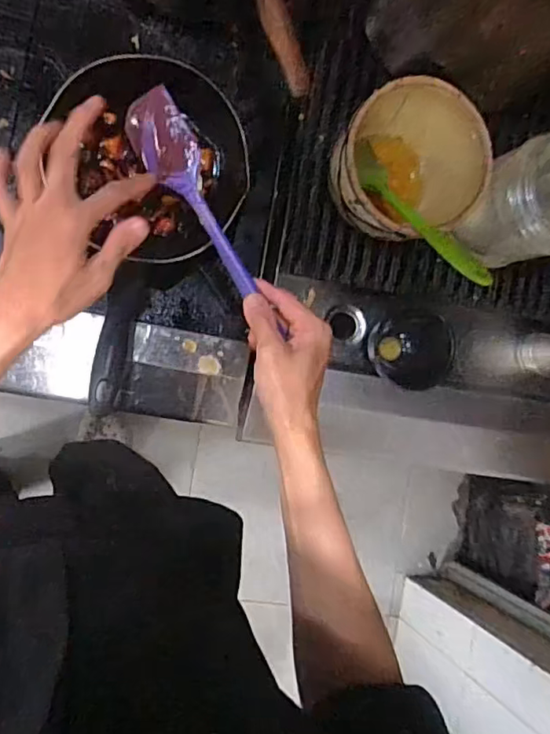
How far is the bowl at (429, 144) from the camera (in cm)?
61.6
